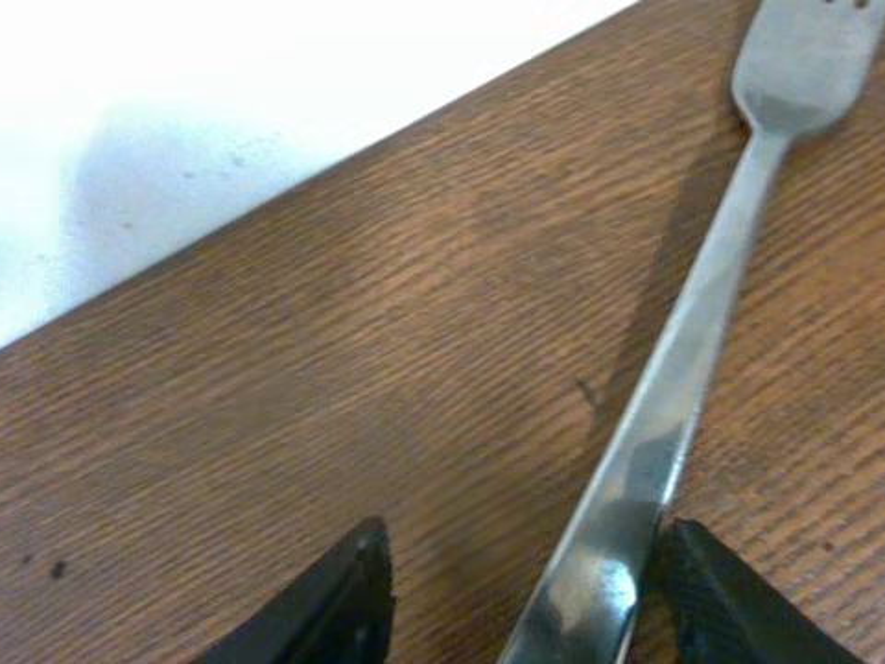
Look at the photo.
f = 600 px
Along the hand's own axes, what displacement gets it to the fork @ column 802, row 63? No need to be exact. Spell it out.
Six centimetres right / seven centimetres up / seven centimetres forward.

